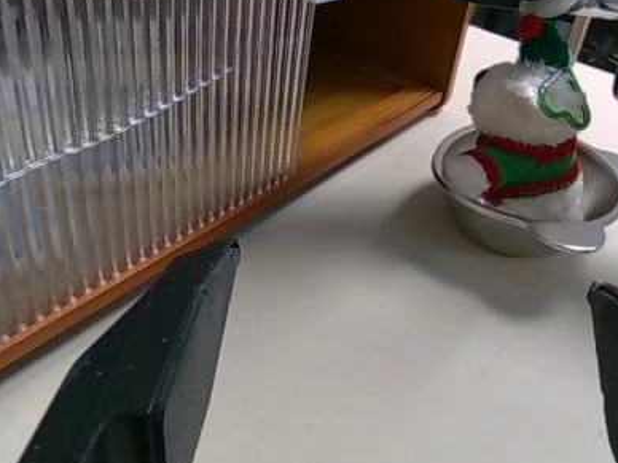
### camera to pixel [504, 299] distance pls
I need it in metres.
0.334 m.

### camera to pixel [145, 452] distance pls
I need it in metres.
0.071 m.

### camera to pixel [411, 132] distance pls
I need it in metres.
0.490 m.

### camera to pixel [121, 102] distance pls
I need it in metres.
0.253 m.

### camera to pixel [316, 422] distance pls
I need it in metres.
0.258 m.

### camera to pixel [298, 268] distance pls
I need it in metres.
0.345 m.

